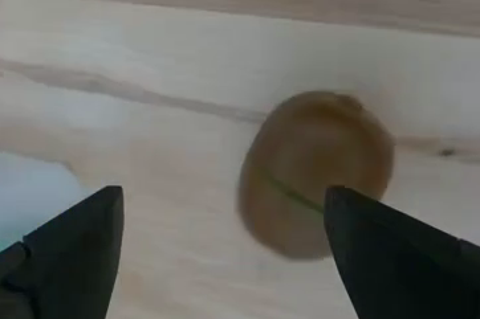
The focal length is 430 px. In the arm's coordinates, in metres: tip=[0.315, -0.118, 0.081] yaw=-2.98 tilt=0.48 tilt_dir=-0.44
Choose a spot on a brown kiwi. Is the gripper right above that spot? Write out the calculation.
Brown kiwi: pixel (322, 147)
Where the gripper would land: (271, 176)
Error right in the picture ≈ 0.018 m
Error up in the picture ≈ 0.010 m
Picture right, in the arm's axes = (cos(yaw), sin(yaw)) = (cos(-2.98), sin(-2.98)) = (-0.987, -0.161)
Picture up, in the arm's axes = (-sin(yaw), cos(yaw)) = (0.161, -0.987)
Move = error right × picture right + error up × picture up = 0.018 × (-0.987, -0.161) + 0.010 × (0.161, -0.987) = (-0.016, -0.013) m
New position = tip + move = (0.315, -0.118) + (-0.016, -0.013) = (0.299, -0.131) m
Length of the move = √((-0.016)² + (-0.013)²) = 0.021 m
Lined up (within 0.02 m)? 0.021 ≥ 0.02, so no
